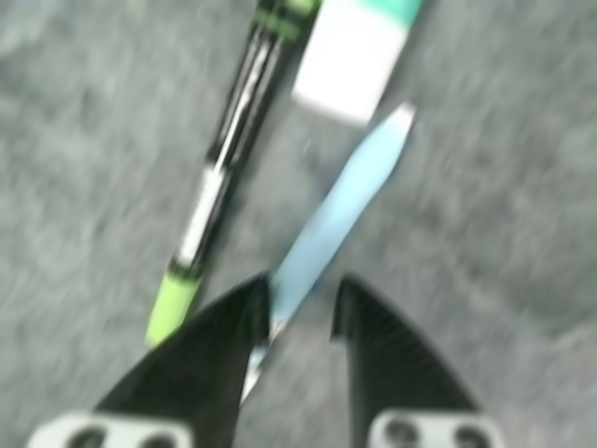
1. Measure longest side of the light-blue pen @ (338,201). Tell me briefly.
Estimated 7.2 centimeters.
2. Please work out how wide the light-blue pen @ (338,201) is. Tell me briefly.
My estimate is 1.1 centimeters.
